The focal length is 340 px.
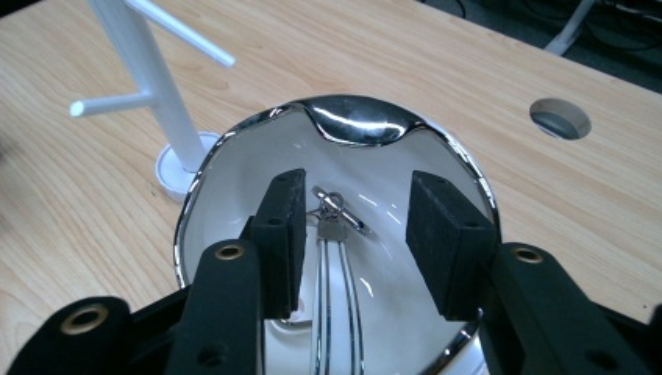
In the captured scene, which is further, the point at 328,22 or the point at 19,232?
the point at 328,22

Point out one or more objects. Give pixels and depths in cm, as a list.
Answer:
- shiny silver dish (344,130): 13.1 cm
- small metal clasp (334,214): 19.6 cm

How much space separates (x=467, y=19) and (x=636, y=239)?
5.118 ft

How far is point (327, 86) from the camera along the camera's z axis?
0.316 metres

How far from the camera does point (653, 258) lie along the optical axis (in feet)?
0.735

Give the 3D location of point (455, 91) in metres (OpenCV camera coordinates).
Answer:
(0.115, -0.088, 0.311)

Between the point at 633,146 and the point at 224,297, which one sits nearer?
the point at 224,297

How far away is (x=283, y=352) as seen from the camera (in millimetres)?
180

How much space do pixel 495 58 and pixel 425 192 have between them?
308mm

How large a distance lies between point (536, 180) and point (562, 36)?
1.459 meters

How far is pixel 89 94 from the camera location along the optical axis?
0.313m

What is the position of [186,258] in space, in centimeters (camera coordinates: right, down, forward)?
(-5.8, 2.9, 13.6)

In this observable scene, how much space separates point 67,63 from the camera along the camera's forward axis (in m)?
0.339

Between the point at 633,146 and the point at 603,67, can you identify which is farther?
the point at 603,67

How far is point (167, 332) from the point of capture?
65 mm

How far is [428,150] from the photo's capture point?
0.143 meters

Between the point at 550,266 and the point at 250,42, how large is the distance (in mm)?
355

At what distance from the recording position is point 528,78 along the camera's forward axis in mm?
320
